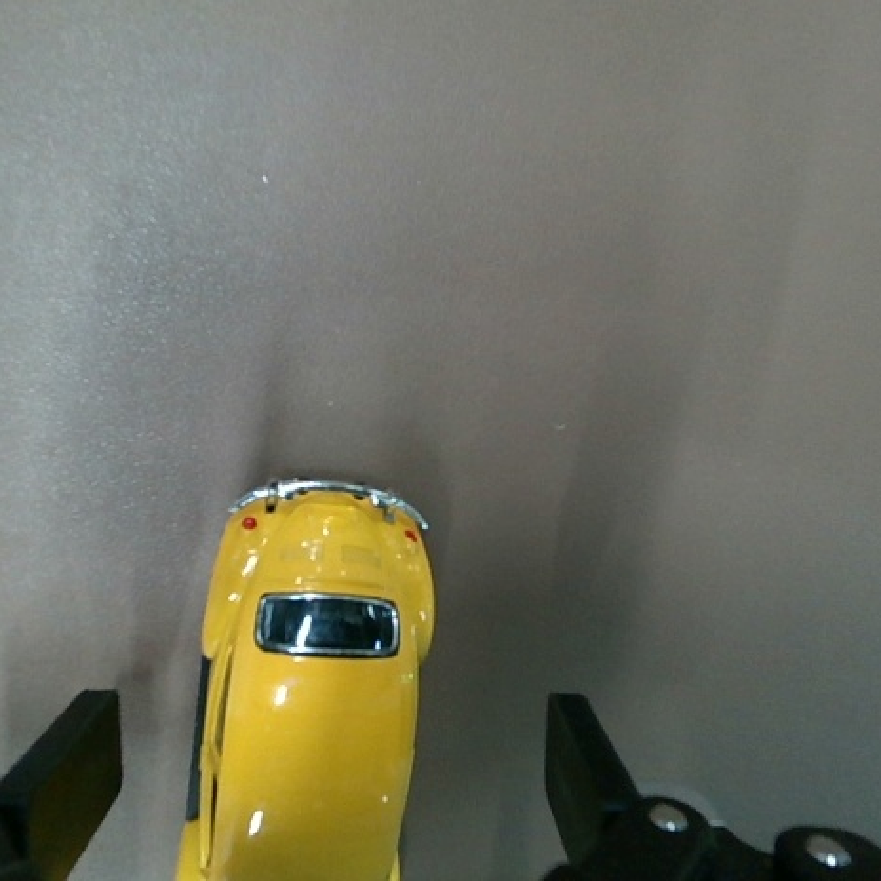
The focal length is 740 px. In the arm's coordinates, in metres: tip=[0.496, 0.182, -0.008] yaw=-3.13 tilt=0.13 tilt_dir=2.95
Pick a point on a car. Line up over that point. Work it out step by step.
Car: pixel (332, 783)
Where the gripper would land: (336, 711)
Error right in the image ≈ -0.003 m
Error up in the image ≈ 0.006 m, ignoring height (the point only appears below the landing spot because of the viewpoint)
Image right, in the arm's axes = (cos(yaw), sin(yaw)) = (cos(-3.13), sin(-3.13)) = (-1.000, -0.012)
Image up, in the arm's axes = (-sin(yaw), cos(yaw)) = (0.012, -1.000)
Move = error right · image right + error up · image up = -0.003 · (-1.000, -0.012) + 0.006 · (0.012, -1.000) = (0.003, -0.006) m
Goal = tip + move = (0.496, 0.182) + (0.003, -0.006) = (0.499, 0.176) m
Length of the move = √(0.003² + (-0.006)²) = 0.007 m
Lined up to begin with (within 0.02 m)? 0.007 < 0.02, so yes
